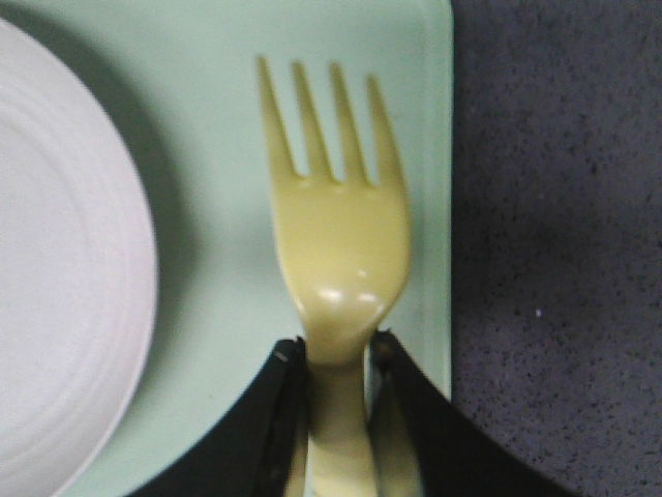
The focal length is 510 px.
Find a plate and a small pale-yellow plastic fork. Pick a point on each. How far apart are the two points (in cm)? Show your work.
Plate: at (77, 240), depth: about 21.8 cm
Small pale-yellow plastic fork: at (341, 230), depth: about 10.8 cm
Difference in the image plane: about 11.0 cm
Depth difference = 21.8 - 10.8 = 11.0 cm
Total distance = sqrt(difference in the image plane^2 + depth difference^2) = sqrt(11.0^2 + 11.0^2) = 15.6 cm
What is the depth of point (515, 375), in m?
0.222
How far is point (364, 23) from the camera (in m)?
0.215
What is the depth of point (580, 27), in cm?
21.6
